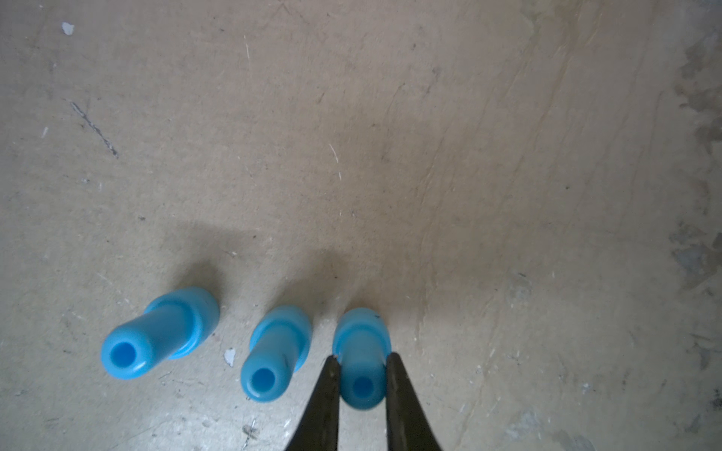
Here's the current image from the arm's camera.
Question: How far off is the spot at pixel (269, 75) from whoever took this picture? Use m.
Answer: Close to 0.129m.

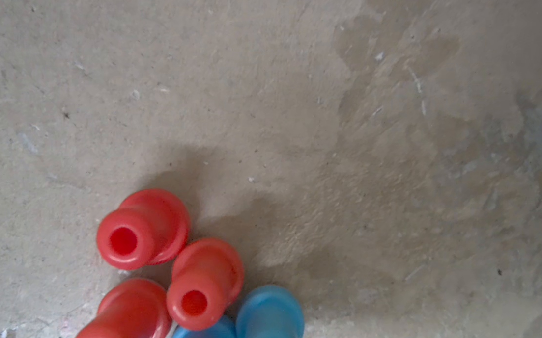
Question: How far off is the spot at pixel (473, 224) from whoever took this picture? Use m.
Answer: Close to 0.135m.

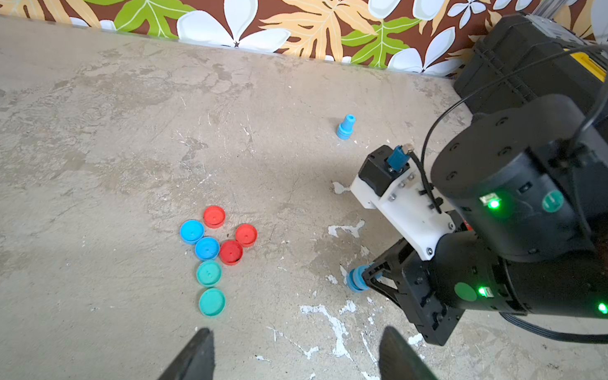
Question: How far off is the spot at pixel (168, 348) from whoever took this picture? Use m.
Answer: Close to 0.259m.

